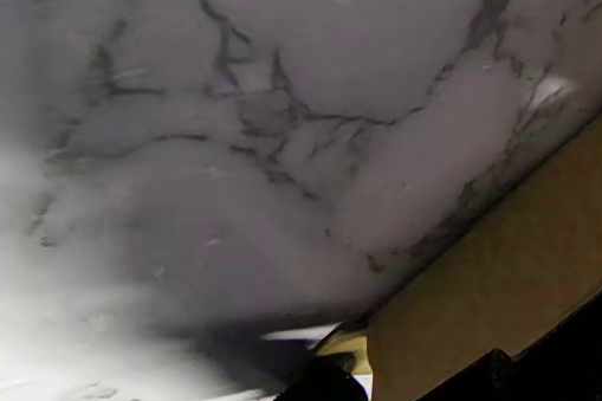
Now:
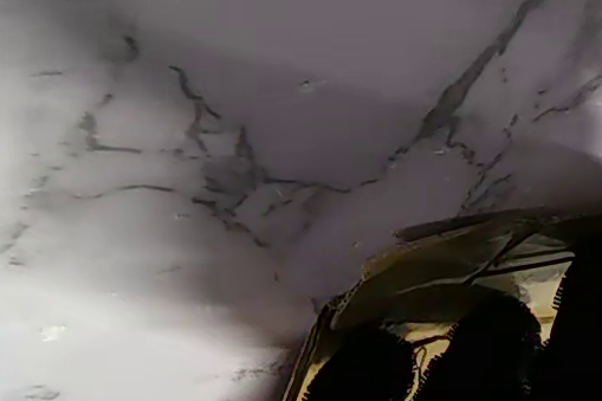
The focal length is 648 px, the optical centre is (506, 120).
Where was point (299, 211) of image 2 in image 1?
[345, 151]
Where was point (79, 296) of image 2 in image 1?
[123, 276]
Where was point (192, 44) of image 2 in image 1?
out of view
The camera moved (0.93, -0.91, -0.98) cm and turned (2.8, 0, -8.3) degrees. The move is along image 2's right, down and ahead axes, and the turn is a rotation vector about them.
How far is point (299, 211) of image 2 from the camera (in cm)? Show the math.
In image 1: (345, 151)
Lens distortion: small
With the camera's turn undone = (345, 151) rotated by (-2.8, 0, 8.3) degrees = (339, 159)
Shift in y = 159 - 211 = -52 px
Pixels from centre = 159 - 120 = 39 px
Depth = (focal length * move down - pixels from centre * move ahead) / shift = (648 * (-0.91) - 39 * (-0.98)) / (-52) = (-589.68 - (-38.22)) / (-52) = -551.46 / (-52) = 10.6 cm
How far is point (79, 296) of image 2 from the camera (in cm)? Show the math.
In image 1: (123, 276)
Lens distortion: small
With the camera's turn undone = (123, 276) rotated by (-2.8, 0, 8.3) degrees = (98, 252)
Shift in y = 252 - 296 = -44 px
Pixels from centre = 252 - 120 = 132 px
Depth = (focal length * move down - pixels from centre * move ahead) / shift = (648 * (-0.91) - 132 * (-0.98)) / (-44) = (-589.68 - (-129.36)) / (-44) = -460.32 / (-44) = 10.5 cm
